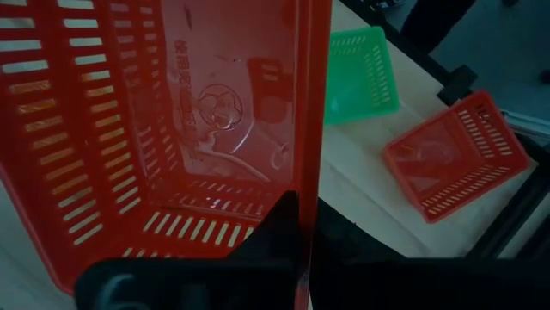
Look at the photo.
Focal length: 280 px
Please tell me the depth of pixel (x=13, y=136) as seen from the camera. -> 10.6 cm
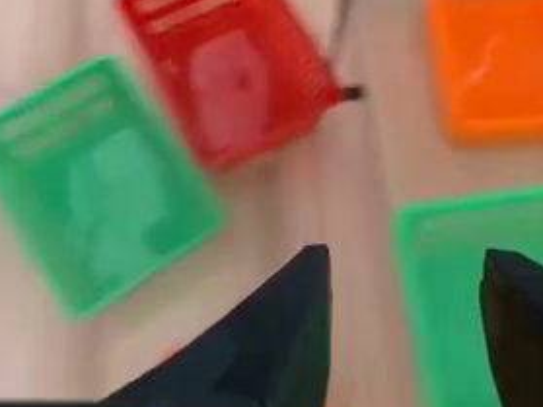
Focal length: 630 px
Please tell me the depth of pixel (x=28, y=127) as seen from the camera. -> 46.6 cm
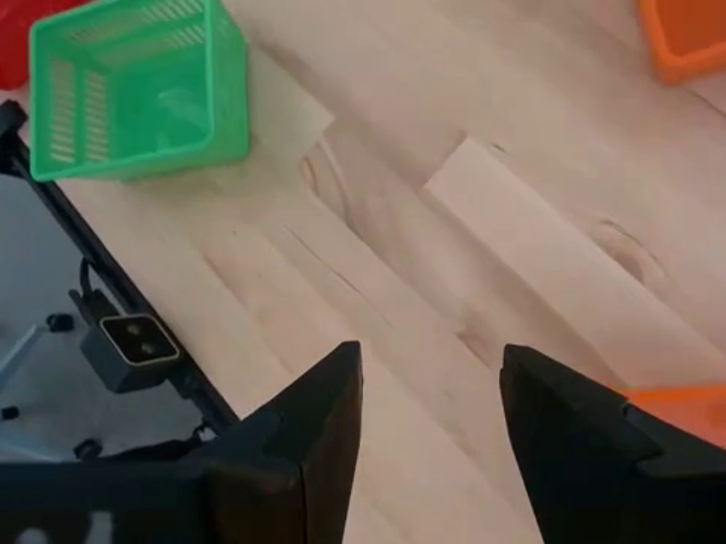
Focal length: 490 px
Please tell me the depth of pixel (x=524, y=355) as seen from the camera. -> 9.5 cm
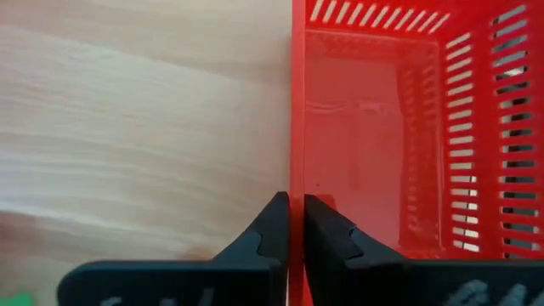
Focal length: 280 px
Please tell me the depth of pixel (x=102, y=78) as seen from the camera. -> 28.7 cm
